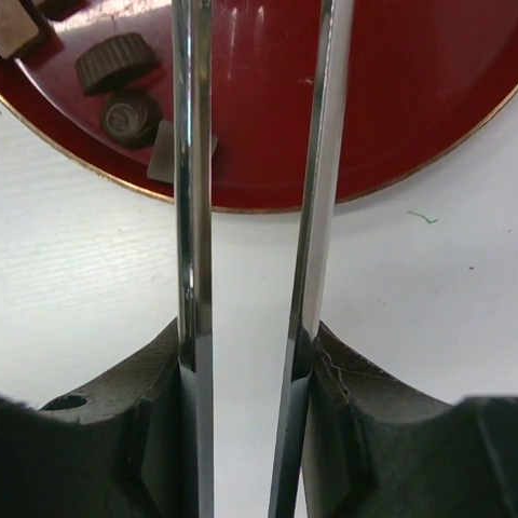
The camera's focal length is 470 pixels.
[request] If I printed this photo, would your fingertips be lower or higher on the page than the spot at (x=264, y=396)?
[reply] higher
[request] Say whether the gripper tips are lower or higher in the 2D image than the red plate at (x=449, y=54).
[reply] lower
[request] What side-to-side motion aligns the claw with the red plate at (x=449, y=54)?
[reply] right: 9.8cm
